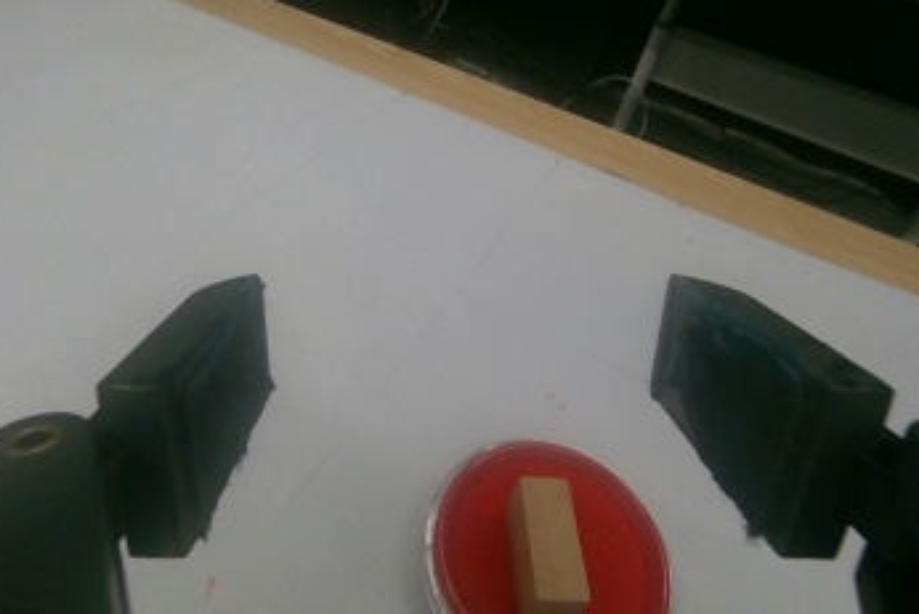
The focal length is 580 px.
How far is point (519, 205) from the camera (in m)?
0.33
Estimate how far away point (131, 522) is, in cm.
6.9
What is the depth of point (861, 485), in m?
0.07
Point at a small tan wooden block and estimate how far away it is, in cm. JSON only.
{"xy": [551, 580], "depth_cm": 15.4}
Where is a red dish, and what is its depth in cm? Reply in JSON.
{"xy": [466, 538], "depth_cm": 18.2}
